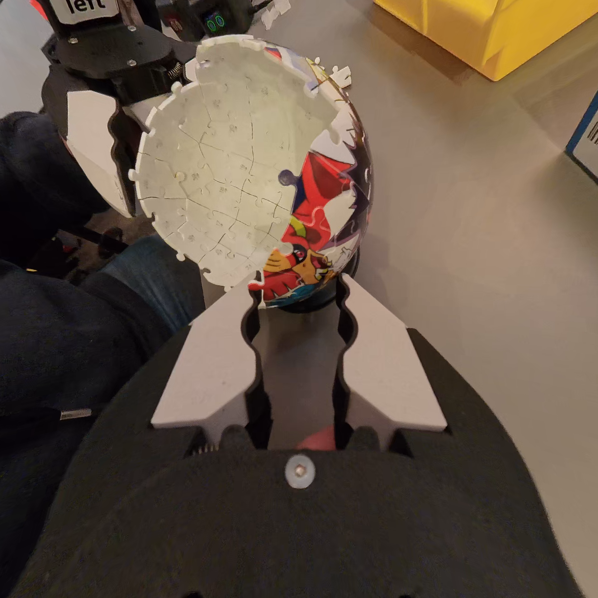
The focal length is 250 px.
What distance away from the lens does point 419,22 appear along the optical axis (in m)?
0.186

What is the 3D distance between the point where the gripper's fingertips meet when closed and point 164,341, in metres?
0.213

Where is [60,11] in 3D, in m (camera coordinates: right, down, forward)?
(-0.151, -0.182, 0.159)

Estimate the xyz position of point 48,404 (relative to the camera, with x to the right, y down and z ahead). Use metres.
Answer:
(-0.171, 0.072, 0.171)

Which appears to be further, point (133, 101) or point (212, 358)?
point (133, 101)

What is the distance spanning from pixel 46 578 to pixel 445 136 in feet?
0.873

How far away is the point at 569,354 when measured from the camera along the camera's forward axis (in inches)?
4.96

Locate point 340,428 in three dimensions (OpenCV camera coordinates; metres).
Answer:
(0.027, 0.083, 0.161)

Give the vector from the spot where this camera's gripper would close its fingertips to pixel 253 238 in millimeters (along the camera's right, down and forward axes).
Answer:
(-30, -25, 11)

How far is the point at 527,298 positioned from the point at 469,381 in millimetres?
56

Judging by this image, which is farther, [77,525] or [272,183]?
[272,183]

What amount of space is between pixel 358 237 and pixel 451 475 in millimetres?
94

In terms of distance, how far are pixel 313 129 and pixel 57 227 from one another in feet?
1.147

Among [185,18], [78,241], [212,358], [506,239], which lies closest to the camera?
[212,358]

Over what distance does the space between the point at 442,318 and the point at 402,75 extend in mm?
215

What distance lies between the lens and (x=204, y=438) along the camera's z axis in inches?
2.47

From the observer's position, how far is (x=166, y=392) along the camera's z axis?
6.9 centimetres

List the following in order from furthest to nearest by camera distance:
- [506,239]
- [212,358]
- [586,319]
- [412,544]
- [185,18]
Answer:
1. [185,18]
2. [506,239]
3. [586,319]
4. [212,358]
5. [412,544]

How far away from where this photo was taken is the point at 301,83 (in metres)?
0.104

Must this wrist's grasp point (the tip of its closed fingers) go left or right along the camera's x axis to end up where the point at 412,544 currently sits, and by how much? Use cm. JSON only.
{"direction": "right", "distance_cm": 1.8}

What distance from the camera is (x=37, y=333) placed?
187mm

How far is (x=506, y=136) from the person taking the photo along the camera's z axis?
0.167 m

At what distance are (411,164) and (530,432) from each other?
18.4 cm

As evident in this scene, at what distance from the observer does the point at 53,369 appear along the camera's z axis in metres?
0.181

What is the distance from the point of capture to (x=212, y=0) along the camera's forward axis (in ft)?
1.167

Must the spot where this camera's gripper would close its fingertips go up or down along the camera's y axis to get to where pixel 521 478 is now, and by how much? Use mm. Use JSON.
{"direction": "down", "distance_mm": 53}

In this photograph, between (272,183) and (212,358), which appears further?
(272,183)
